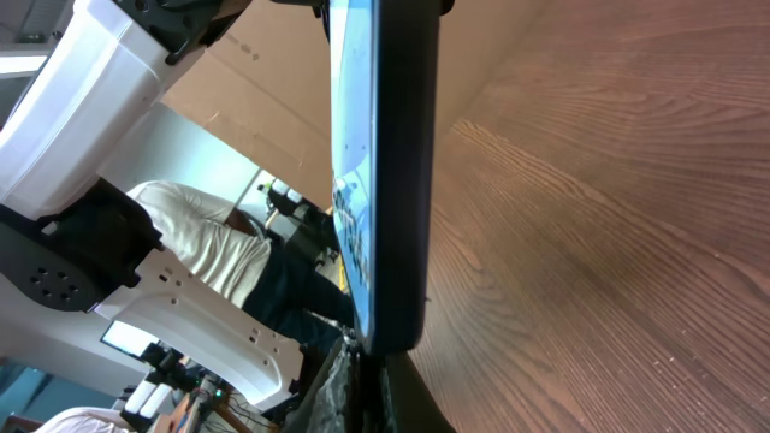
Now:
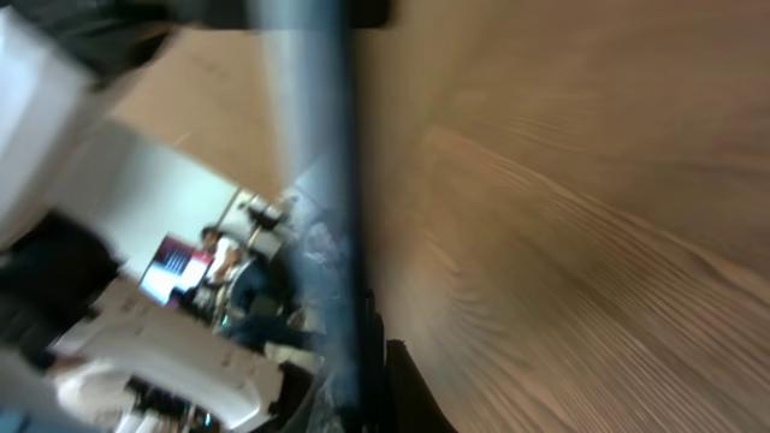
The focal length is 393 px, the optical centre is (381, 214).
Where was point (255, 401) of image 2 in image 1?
[277, 378]
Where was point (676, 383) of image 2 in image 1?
[706, 398]
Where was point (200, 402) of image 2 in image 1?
[223, 378]
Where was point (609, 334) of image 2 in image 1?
[636, 343]
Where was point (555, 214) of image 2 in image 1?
[585, 218]
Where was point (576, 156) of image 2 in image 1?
[612, 160]
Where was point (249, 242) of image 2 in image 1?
[267, 223]
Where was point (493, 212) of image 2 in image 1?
[521, 211]
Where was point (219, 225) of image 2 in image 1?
[238, 204]
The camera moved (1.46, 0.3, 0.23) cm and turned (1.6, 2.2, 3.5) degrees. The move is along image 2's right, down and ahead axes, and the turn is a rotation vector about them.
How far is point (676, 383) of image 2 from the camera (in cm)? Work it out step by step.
Same point in image 1: (706, 398)
Lens distortion: small
Without the rotation = (706, 398) rotated by (-1.6, -2.2, -3.5) degrees = (696, 386)
Parallax in x = 696 - 676 = 20 px
Pixels from centre = 696 - 381 = 315 px
Depth = (focal length × move right - pixels from centre × move ahead) / parallax = (393 × 1.46 - 315 × 0.23) / 20 = (573.78 - 72.45) / 20 = 501.33 / 20 = 25.1 cm
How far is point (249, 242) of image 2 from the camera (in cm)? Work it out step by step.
Same point in image 1: (267, 223)
Lens distortion: small
Without the rotation = (267, 223) rotated by (-1.6, -2.2, -3.5) degrees = (251, 242)
Parallax in x = 251 - 249 = 2 px, too small to triangulate
Depth by eye ≈ 371.5 cm
